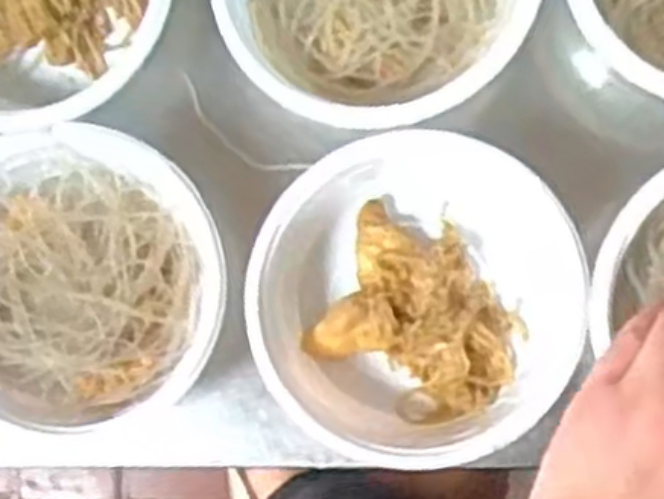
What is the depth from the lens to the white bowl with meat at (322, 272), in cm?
57.6
